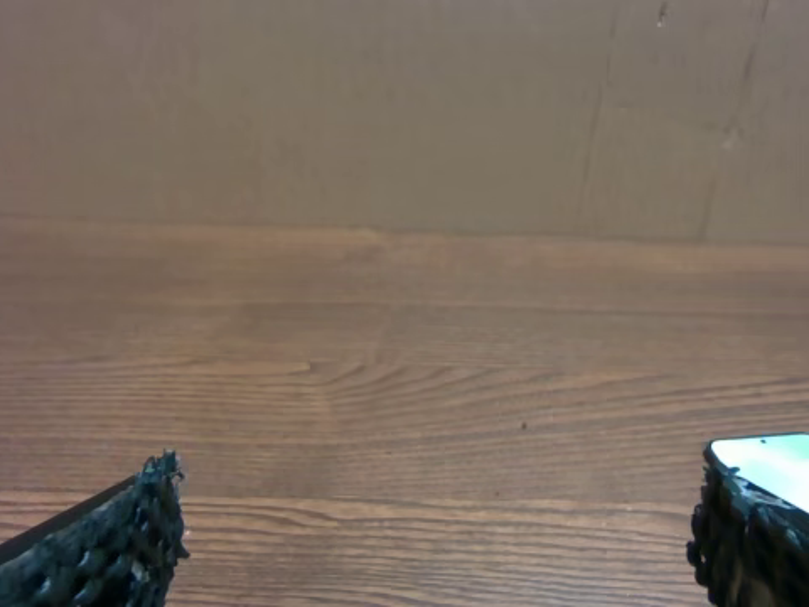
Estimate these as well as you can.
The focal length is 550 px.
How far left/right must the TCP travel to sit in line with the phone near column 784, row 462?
Right: 20.1 centimeters
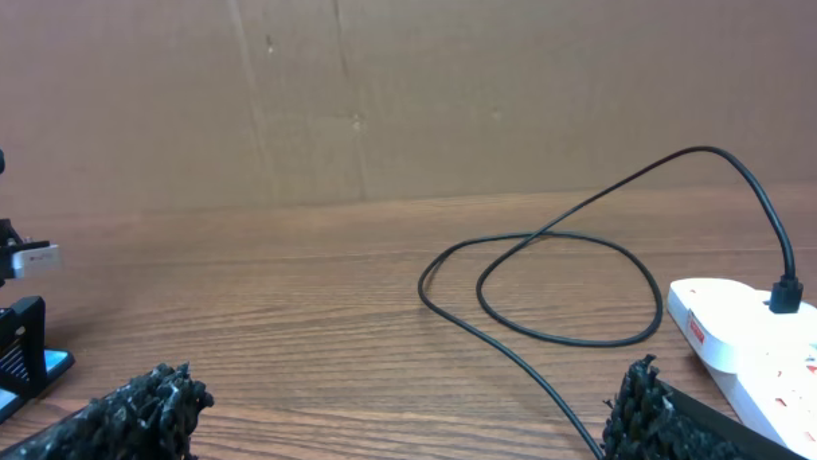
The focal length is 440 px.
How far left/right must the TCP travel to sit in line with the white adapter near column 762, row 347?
Right: 21.6 centimeters
